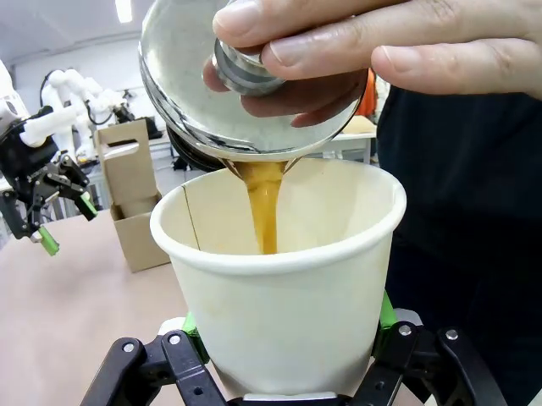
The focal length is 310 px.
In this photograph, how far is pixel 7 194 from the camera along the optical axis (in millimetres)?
289

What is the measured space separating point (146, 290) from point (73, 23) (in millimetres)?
4606

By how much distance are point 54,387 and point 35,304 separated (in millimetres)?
193

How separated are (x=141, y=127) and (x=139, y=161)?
0.06 metres

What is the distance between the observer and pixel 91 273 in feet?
1.48

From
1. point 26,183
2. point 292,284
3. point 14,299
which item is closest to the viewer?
point 292,284

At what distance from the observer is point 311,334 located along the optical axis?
79mm

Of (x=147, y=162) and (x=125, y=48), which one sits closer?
(x=147, y=162)

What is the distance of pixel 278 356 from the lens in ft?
0.27

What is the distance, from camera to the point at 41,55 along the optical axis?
419.9 centimetres

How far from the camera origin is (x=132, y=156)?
1.587 feet

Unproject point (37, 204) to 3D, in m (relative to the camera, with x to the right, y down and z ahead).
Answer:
(-0.299, -0.008, 0.315)

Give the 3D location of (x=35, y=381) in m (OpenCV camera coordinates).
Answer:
(-0.262, 0.191, 0.231)

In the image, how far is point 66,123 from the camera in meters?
0.31

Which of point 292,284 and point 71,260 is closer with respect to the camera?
point 292,284

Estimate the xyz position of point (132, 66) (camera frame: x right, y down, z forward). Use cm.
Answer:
(-268.6, -278.7, 511.1)

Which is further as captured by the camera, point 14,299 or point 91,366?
point 14,299

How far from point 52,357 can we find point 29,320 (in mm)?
106

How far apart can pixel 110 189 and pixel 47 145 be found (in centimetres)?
17.0

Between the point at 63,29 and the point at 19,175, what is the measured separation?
4.70 metres

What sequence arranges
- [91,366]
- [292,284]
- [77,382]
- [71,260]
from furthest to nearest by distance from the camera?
[71,260], [91,366], [77,382], [292,284]

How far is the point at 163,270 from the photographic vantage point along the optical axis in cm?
45.9

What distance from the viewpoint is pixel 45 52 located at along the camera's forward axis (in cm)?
420.1
